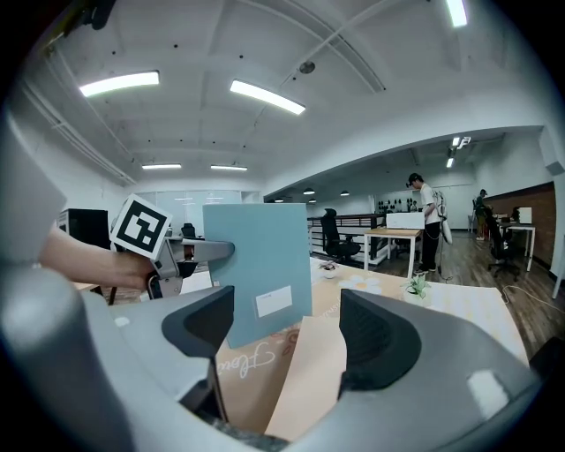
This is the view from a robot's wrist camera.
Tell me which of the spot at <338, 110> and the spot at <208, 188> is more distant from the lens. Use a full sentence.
Looking at the spot at <338, 110> and the spot at <208, 188>, the one further back is the spot at <208, 188>.
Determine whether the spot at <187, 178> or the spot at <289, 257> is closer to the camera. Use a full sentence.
Of the spot at <187, 178> and the spot at <289, 257>, the camera is closer to the spot at <289, 257>.
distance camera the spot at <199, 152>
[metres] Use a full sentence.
The camera is separated from the spot at <199, 152> by 3.87 metres.
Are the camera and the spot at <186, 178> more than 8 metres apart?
no
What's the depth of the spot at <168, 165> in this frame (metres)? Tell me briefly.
The spot at <168, 165> is at a depth of 3.05 metres.
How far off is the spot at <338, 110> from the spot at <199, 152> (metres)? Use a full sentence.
The estimated distance from the spot at <338, 110> to the spot at <199, 152> is 4.48 metres.
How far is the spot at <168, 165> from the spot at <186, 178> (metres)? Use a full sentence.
The spot at <168, 165> and the spot at <186, 178> sit about 1.24 metres from each other.
